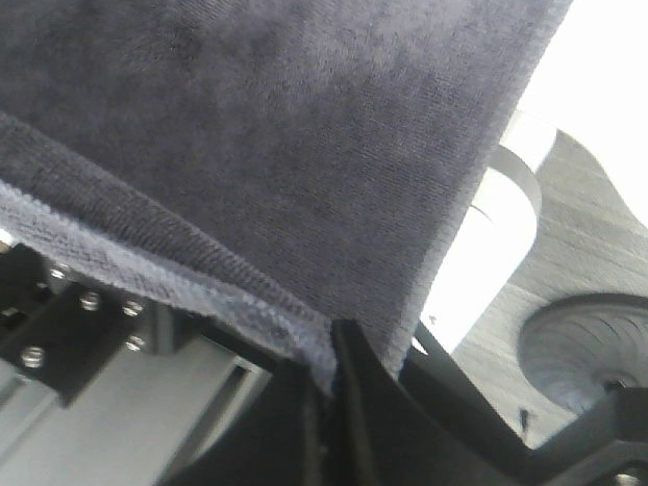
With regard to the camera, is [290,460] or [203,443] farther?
[203,443]

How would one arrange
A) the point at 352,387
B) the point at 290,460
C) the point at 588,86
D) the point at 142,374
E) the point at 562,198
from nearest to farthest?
the point at 290,460
the point at 352,387
the point at 588,86
the point at 142,374
the point at 562,198

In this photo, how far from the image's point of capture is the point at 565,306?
1191 mm

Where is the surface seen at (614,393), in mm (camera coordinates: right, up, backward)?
(132, -69, -241)

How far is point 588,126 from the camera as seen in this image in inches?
6.75

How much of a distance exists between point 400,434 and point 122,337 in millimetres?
259

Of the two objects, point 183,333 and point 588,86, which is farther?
point 183,333

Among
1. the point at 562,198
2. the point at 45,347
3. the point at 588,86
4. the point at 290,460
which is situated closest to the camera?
the point at 290,460

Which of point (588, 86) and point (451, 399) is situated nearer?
point (588, 86)

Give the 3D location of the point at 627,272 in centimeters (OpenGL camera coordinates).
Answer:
(62.9, -6.0, -109.1)

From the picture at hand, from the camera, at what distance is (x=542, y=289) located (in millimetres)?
1205

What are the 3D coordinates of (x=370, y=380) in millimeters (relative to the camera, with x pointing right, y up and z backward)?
(8, -24, -91)

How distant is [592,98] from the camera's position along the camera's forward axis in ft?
0.54

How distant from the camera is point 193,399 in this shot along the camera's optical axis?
1.252 ft

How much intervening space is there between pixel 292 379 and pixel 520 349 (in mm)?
1344

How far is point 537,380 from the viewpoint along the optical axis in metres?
1.37

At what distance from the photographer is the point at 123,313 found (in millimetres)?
297

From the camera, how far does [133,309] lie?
29.5 centimetres

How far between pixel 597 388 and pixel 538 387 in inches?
5.50

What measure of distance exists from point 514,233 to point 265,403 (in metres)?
0.39

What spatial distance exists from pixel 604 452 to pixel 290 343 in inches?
7.33

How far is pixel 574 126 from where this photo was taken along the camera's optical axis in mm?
173

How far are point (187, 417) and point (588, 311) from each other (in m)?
1.03
